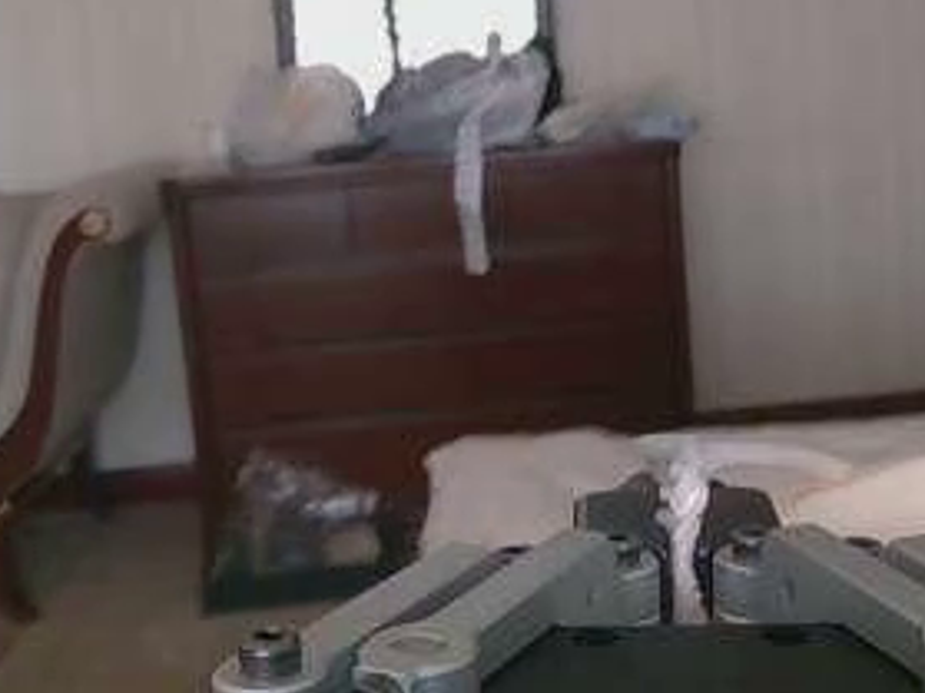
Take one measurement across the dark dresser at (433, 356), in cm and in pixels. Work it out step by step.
True size ~ 114.5 cm
Edges: (190, 384), (685, 328)
Apparent size = sqrt((685 - 190)**2 + (384 - 328)**2) = 498 px
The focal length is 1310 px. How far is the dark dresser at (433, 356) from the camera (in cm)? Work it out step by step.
Depth = focal length * true size / apparent size = 1310 * 114.5 / 498 = 301.2 cm
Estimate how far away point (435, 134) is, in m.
3.041
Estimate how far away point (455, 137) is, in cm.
302.0
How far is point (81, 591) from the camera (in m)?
2.859
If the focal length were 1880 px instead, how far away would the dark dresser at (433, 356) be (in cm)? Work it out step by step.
Depth = focal length * true size / apparent size = 1880 * 114.5 / 498 = 432.2 cm
